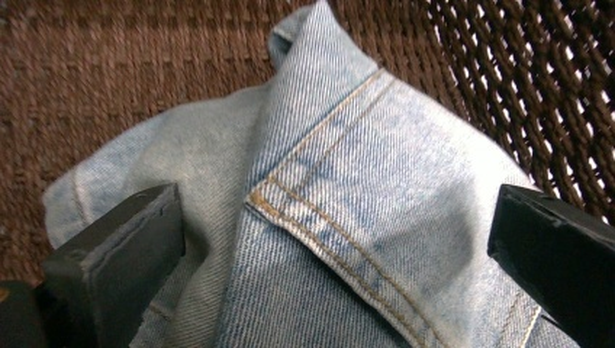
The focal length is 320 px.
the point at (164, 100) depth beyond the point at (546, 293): 81 millimetres
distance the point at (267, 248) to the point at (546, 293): 66 millimetres
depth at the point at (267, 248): 78 millimetres
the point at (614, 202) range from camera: 139 millimetres
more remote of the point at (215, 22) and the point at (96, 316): the point at (215, 22)
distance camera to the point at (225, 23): 178 millimetres
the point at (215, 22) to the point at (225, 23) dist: 6 millimetres
